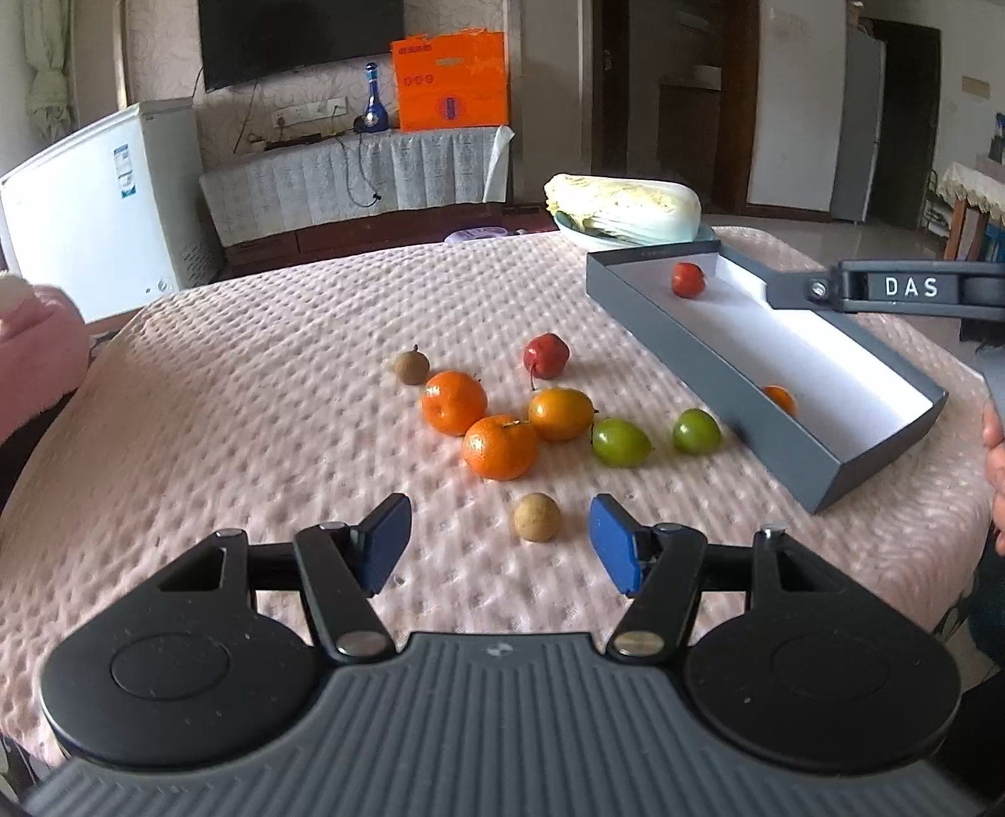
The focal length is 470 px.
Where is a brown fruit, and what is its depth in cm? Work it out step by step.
Position in the image: (535, 516)
Opposite edges: (510, 522), (561, 514)
Size in the image = √((561 - 510)² + (522 - 514)²) = 52 px
Real size ≈ 2.5 cm
Distance = focal length · real size / size in the image = 470 · 2.5 / 52 = 22.6 cm
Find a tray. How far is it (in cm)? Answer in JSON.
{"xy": [709, 357], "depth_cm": 28.8}
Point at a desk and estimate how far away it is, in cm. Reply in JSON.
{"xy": [252, 409], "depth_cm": 32.0}
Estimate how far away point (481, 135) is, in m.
1.567
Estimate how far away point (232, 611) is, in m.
0.061
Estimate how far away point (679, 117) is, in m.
2.801
